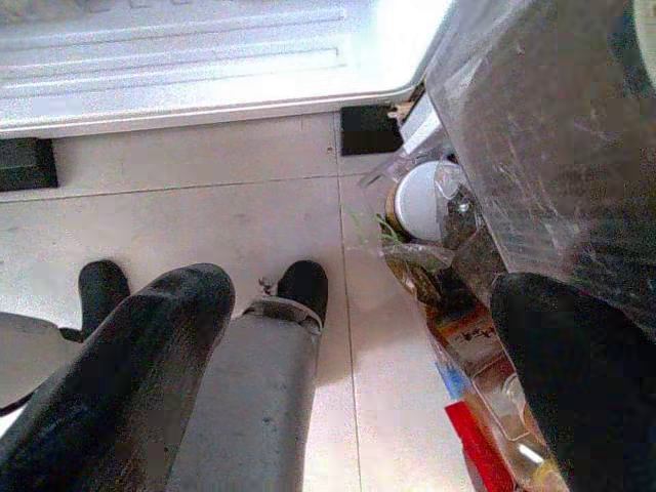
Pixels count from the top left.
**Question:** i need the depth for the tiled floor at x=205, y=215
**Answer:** The depth at the tiled floor at x=205, y=215 is 60.9 centimetres.

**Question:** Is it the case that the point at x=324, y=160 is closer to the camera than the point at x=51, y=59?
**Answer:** No.

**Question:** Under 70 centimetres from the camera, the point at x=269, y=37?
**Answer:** Yes.

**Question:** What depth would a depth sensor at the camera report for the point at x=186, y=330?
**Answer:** The point at x=186, y=330 appears at a camera distance of 7.6 centimetres.

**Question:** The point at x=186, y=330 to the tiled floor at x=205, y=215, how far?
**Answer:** Straight-line distance, the point at x=186, y=330 to the tiled floor at x=205, y=215: 55.8 centimetres.

